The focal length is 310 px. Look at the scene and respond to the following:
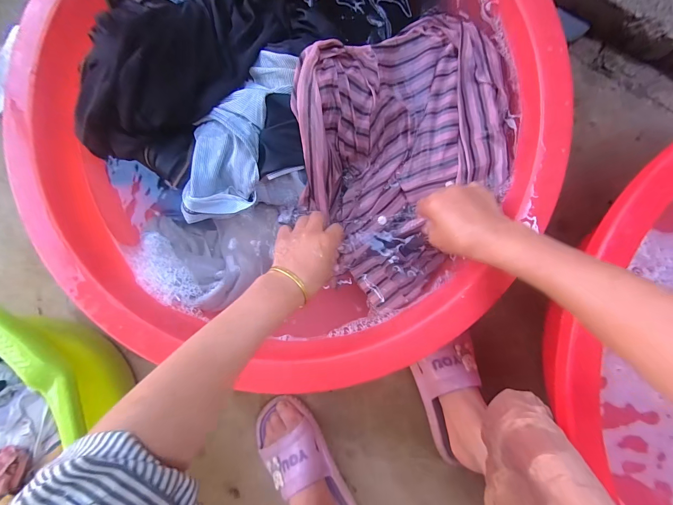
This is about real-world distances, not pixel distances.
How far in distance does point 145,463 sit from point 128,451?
0.48 inches

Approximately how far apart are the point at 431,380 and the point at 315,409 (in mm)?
206

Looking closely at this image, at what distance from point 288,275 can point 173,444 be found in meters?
0.175

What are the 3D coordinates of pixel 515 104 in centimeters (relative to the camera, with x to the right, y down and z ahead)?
(23.3, -19.3, 39.9)

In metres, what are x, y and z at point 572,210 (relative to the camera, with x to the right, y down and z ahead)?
(0.399, -0.070, 0.517)

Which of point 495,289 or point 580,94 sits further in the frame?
point 580,94

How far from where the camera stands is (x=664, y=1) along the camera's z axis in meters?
0.483

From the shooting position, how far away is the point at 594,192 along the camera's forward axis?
0.514 m

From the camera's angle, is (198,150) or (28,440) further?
(28,440)

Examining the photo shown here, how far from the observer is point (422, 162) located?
0.412 m

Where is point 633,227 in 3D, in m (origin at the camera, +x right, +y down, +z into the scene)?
(0.328, -0.028, 0.338)

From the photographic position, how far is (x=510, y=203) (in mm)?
380

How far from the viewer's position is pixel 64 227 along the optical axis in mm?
383

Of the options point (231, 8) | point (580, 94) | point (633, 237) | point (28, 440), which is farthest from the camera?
point (580, 94)

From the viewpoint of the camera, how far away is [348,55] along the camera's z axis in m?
0.380

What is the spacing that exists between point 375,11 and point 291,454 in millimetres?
649

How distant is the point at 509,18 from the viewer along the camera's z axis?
1.282ft

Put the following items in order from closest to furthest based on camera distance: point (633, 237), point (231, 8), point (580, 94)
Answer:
1. point (633, 237)
2. point (231, 8)
3. point (580, 94)

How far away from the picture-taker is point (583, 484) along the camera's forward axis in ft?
0.646

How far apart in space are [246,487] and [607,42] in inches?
39.85

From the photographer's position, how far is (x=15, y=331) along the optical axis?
1.143 ft

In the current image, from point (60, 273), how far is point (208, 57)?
1.045ft

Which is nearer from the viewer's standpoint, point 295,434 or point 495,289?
point 495,289
